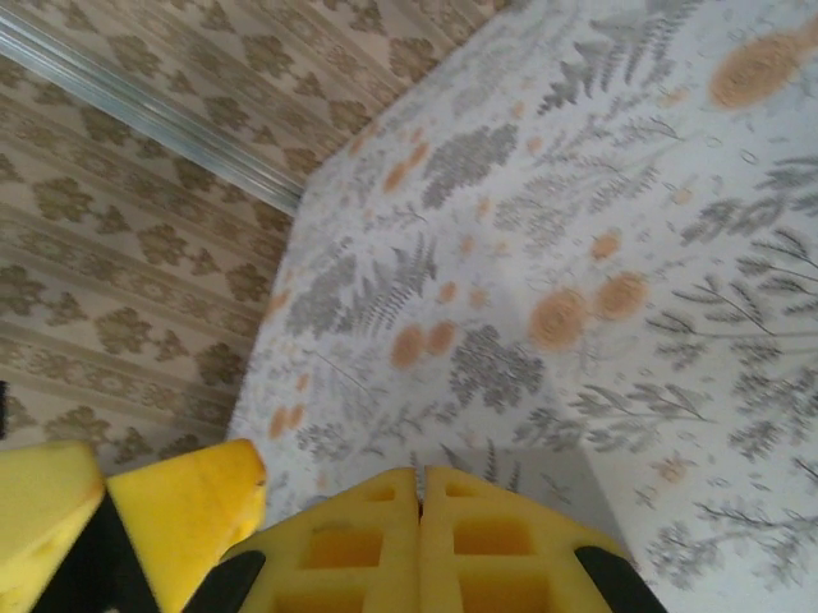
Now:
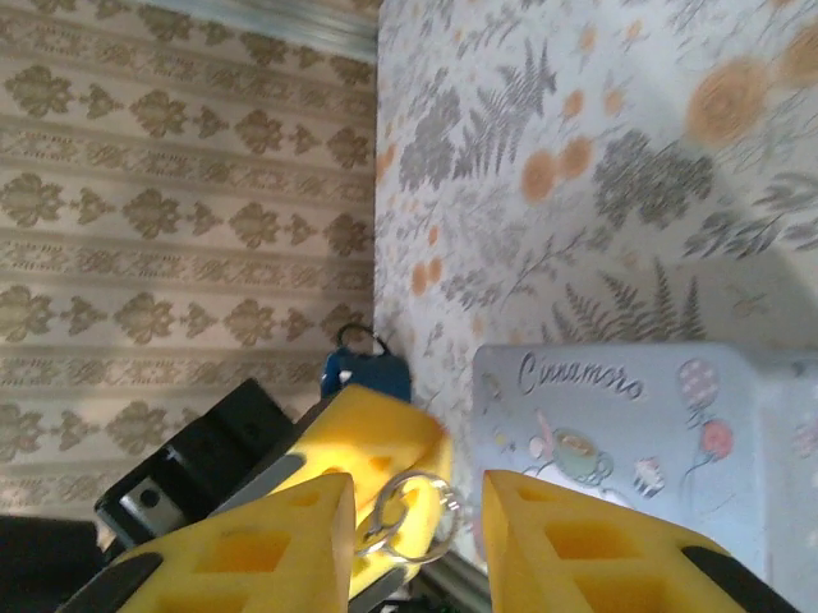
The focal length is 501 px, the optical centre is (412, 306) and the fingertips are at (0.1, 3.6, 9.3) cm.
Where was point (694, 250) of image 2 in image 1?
[521, 438]
